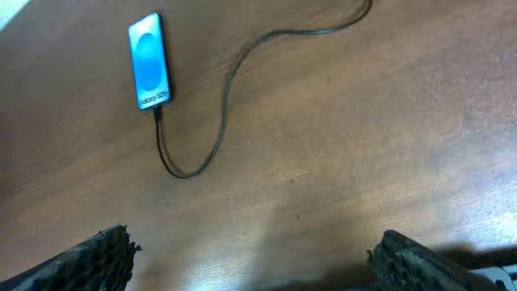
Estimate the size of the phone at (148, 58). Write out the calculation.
True size ≈ 15.9 cm
Edges: (143, 18), (154, 106)
Size in pixels = sqrt((154 - 143)^2 + (106 - 18)^2) = 89 px
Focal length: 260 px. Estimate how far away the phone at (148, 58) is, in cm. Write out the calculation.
Depth = focal length * true size / size in pixels = 260 * 15.9 / 89 = 46.4 cm
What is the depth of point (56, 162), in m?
0.56
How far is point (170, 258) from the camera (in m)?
0.43
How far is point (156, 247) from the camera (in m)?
0.44
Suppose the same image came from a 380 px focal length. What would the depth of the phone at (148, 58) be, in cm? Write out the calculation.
Depth = focal length * true size / size in pixels = 380 * 15.9 / 89 = 67.9 cm
